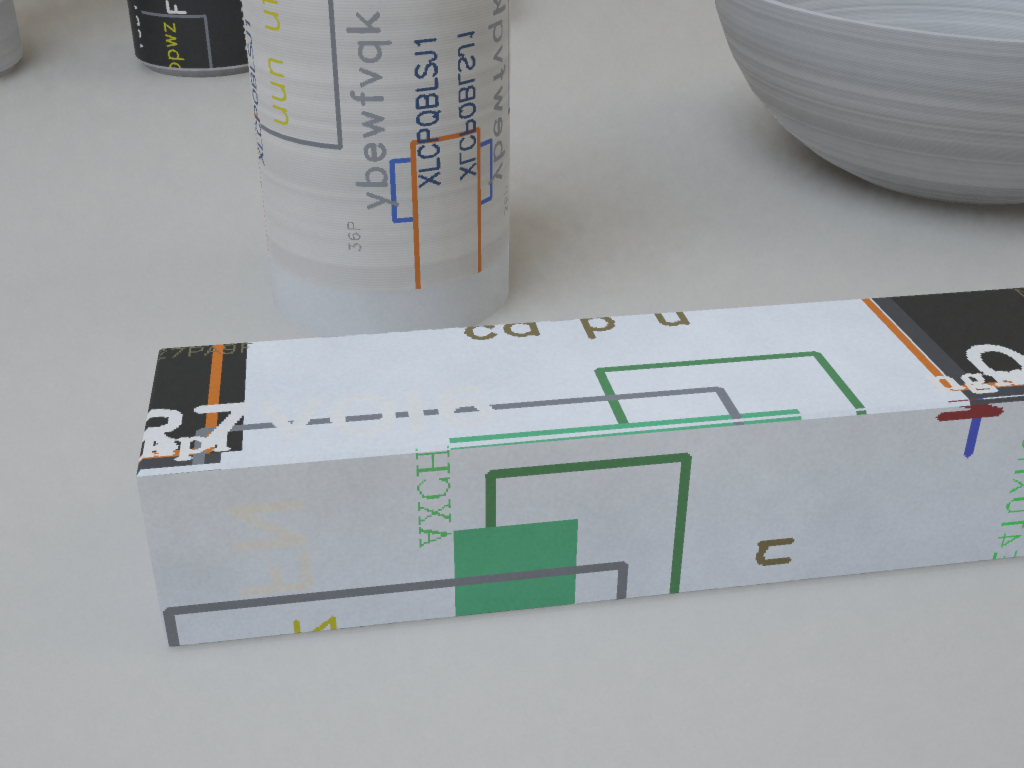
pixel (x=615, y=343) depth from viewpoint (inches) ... 9.2
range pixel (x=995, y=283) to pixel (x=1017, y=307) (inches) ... 4.2
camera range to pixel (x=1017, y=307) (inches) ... 9.8
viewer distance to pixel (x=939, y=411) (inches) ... 8.5
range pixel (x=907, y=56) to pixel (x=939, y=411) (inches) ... 6.4
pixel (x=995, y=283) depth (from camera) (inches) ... 13.7
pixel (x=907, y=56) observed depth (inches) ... 13.4
